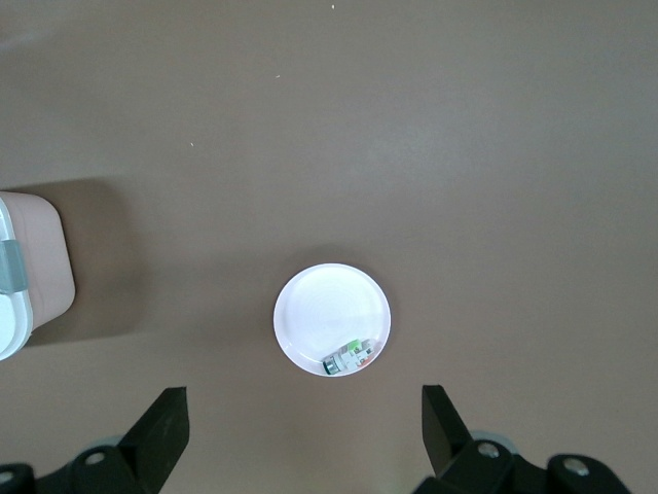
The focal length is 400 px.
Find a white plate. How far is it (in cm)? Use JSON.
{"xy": [332, 306], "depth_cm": 63.8}
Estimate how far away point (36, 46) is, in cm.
59.6
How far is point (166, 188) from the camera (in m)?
0.621
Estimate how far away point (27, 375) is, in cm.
66.7
